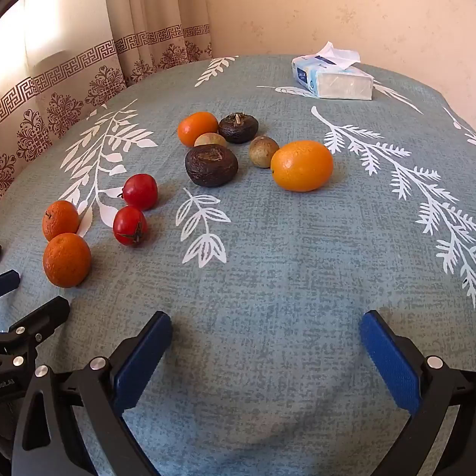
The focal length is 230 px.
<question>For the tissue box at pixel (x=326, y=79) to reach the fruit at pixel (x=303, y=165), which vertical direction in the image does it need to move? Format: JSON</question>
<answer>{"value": "down"}</answer>
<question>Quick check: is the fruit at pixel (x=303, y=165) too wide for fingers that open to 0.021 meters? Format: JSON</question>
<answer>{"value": true}</answer>
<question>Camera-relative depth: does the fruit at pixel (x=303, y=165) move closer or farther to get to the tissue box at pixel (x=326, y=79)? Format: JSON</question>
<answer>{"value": "farther"}</answer>
